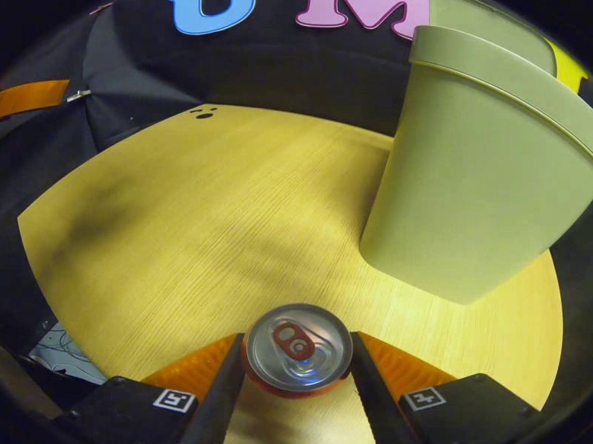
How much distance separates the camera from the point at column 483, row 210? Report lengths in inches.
5.8 in
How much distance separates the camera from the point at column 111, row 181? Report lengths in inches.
15.2 in
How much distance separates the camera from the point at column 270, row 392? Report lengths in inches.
3.7 in
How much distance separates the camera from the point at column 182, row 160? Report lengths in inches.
17.1 in
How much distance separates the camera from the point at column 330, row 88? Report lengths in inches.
20.1 in
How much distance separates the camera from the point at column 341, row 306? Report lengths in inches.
8.9 in
